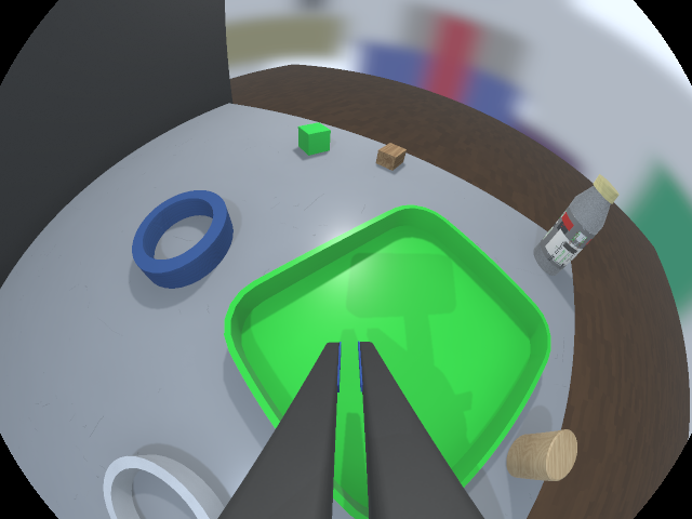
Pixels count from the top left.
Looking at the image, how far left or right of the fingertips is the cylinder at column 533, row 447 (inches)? 4.8 inches to the right
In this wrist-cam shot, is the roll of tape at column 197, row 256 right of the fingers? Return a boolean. false
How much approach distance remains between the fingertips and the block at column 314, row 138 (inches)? around 8.2 inches
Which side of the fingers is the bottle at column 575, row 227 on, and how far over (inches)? 9.1 inches to the right
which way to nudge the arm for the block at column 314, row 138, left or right left
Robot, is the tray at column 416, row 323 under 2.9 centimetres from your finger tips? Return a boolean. false
